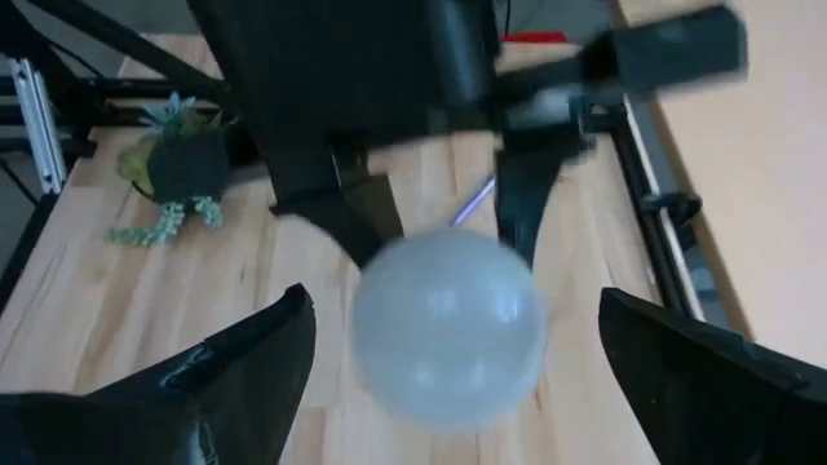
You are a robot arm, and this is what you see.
Break down the path from the hand to the globe @ [446, 328] into its three gripper-frame parts.
left: 0.004 m, down: 0.004 m, back: 0.004 m
